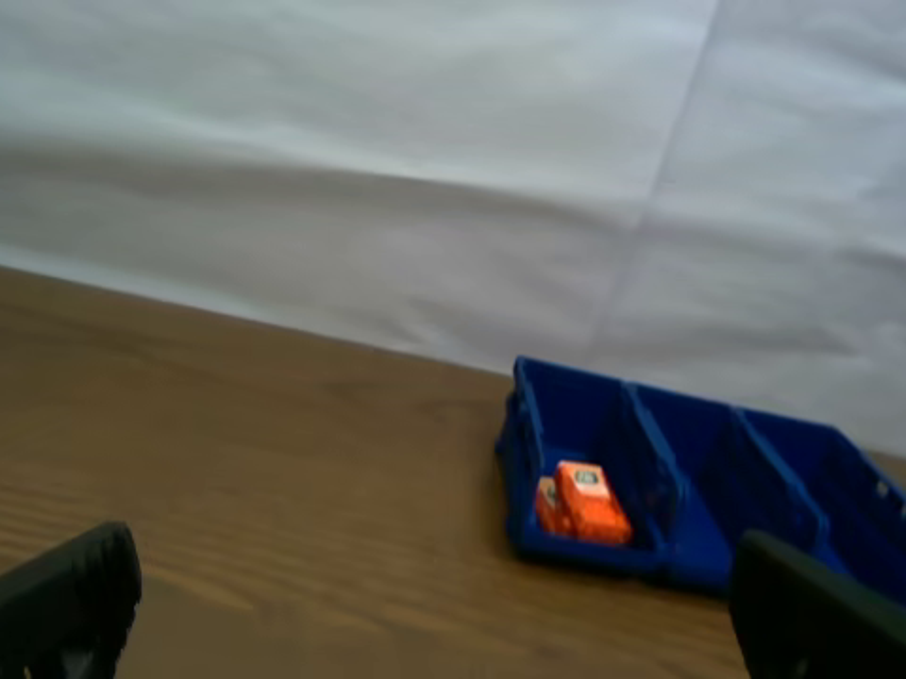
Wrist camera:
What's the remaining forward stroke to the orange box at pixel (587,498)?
25.9 centimeters.

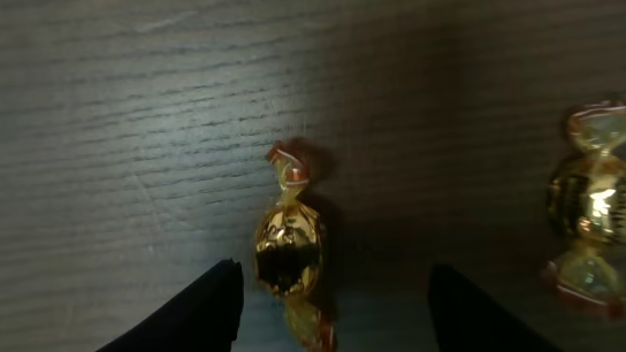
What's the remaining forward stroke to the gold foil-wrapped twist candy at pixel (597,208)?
0.6 centimeters.

